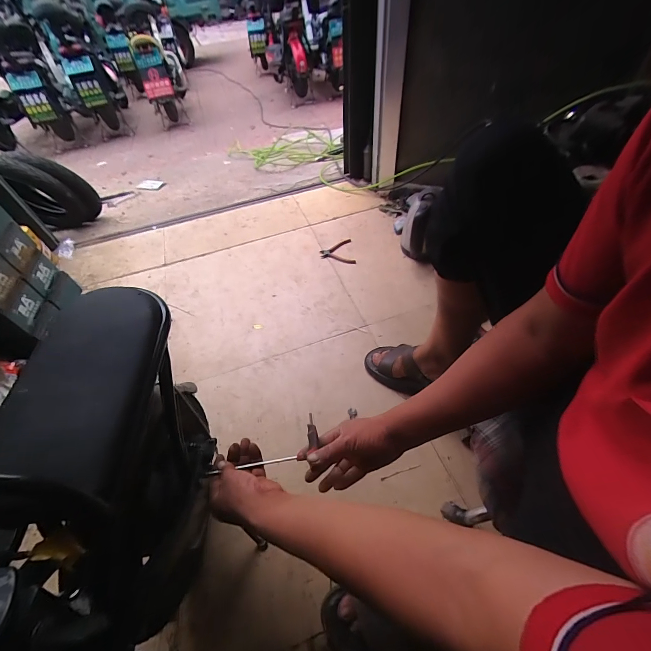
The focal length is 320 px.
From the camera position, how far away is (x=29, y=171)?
50.87 inches

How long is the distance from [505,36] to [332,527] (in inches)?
65.75

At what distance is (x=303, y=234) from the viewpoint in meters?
1.327

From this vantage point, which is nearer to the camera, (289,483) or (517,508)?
(517,508)

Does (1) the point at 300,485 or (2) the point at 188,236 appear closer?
(1) the point at 300,485

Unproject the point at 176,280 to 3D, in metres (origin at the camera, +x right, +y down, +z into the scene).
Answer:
(-0.549, -0.167, 1.164)

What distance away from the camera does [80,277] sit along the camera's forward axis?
1.250 meters

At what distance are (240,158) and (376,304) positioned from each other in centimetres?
168.8

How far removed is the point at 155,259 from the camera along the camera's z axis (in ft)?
4.139

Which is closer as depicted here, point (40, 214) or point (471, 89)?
point (471, 89)

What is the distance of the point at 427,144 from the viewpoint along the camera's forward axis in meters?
1.309

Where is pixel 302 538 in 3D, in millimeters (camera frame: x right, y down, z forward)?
(-24, 229, 339)

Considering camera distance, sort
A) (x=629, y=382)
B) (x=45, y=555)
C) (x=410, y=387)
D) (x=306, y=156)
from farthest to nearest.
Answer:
1. (x=306, y=156)
2. (x=410, y=387)
3. (x=45, y=555)
4. (x=629, y=382)

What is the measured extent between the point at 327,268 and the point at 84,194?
1216 mm

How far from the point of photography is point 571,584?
0.195m

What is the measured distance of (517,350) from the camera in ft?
1.274

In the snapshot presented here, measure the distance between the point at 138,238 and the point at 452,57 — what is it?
141.7 centimetres

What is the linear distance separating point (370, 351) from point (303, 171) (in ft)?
4.422

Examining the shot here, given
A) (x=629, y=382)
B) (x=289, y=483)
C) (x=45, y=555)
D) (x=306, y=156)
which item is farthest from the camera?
(x=306, y=156)

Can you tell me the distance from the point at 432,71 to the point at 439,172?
330 mm

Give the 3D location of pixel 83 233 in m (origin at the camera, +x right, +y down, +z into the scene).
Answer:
(-1.154, -0.438, 1.505)

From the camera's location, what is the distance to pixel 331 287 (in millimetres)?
1092

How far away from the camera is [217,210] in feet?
4.942
